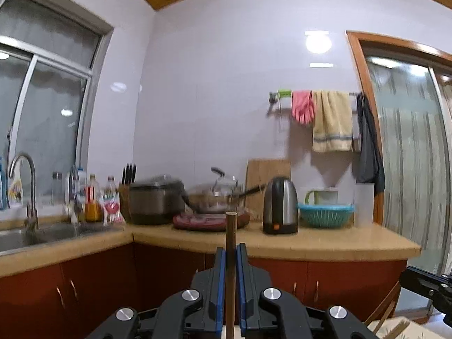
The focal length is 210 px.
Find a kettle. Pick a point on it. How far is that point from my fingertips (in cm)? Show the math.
Where the fingertips would meet: at (229, 254), depth: about 13.1 cm
Kettle: at (280, 205), depth: about 79.5 cm
Forward = object depth - fingertip depth = 79.5 - 13.1 = 66.4 cm
Right of the fingertips: about 19.2 cm
Down from the fingertips: about -1.0 cm
Total distance = sqrt(forward^2 + right^2 + down^2) = sqrt(66.4^2 + 19.2^2 + (-1.0)^2) = 69.1 cm
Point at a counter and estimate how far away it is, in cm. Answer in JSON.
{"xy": [332, 243], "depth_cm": 66.0}
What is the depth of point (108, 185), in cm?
110.6
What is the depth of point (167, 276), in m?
0.815
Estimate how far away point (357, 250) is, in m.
0.562
